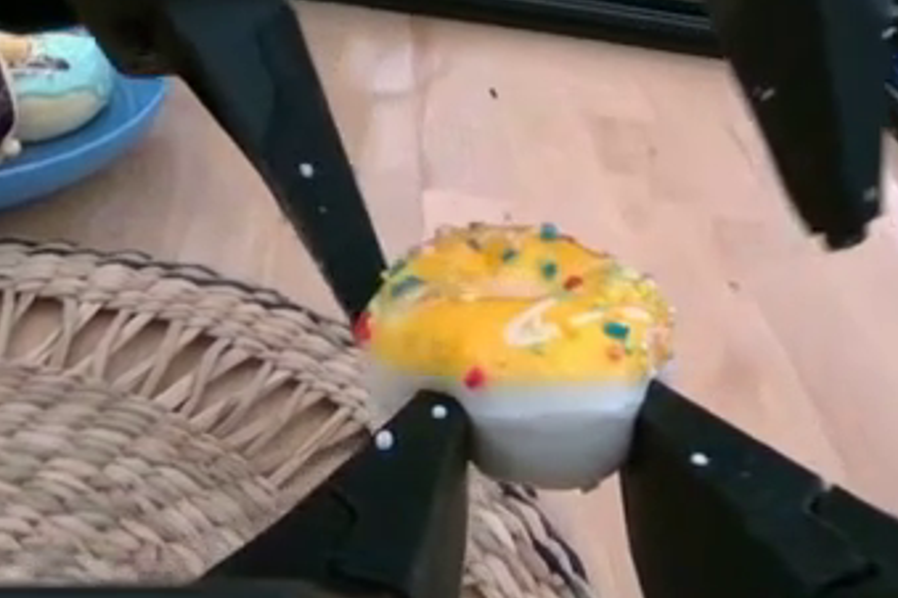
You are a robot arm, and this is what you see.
Q: How wide is the yellow sprinkled donut, for grasping purposes in m?
A: 0.035 metres
Q: Estimate the camera's range to the yellow sprinkled donut. (in m)
A: 0.095 metres
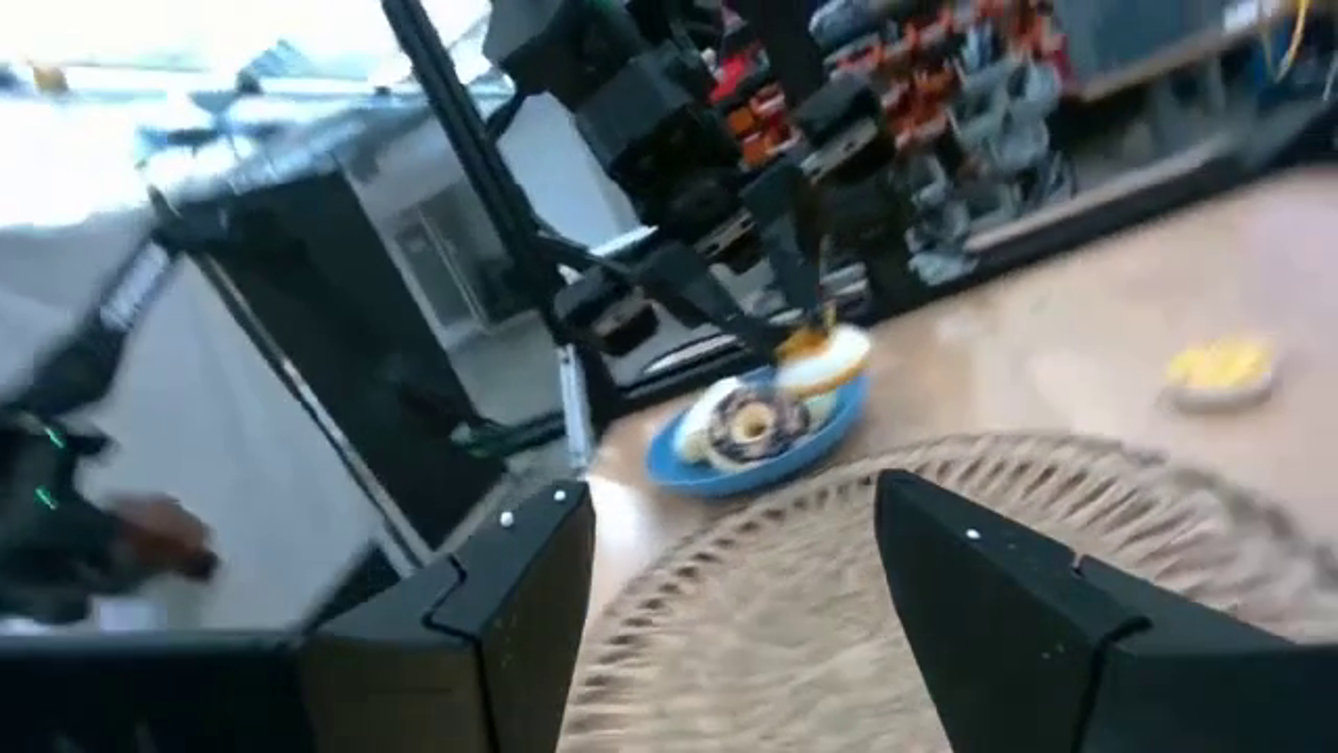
Q: How wide is the chocolate-iced donut, for grasping purposes in m?
A: 0.078 metres
Q: Estimate the camera's range to the chocolate-iced donut. (in m)
A: 0.516 metres
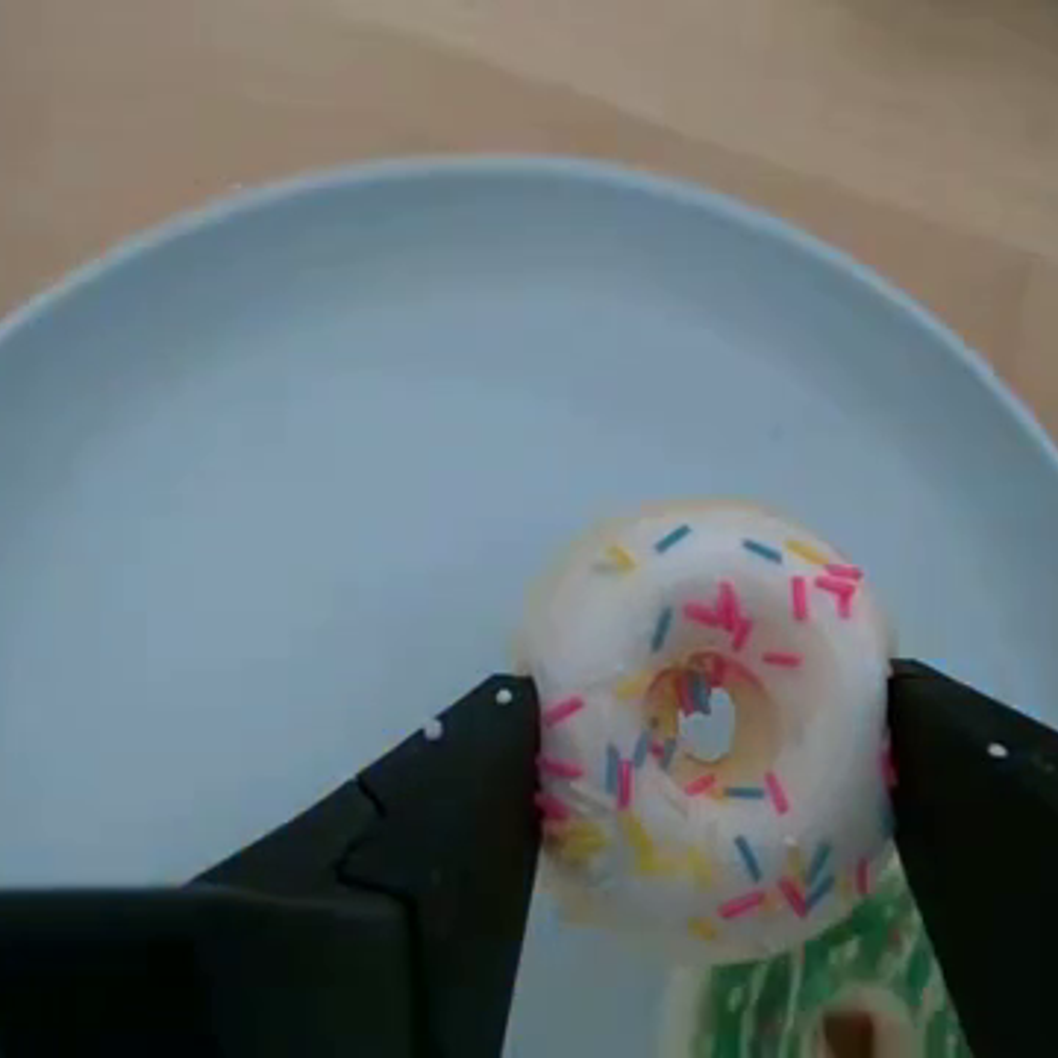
Q: How wide is the small white sprinkled donut, for grasping purposes in m?
A: 0.033 metres
Q: Estimate the camera's range to the small white sprinkled donut. (in m)
A: 0.094 metres
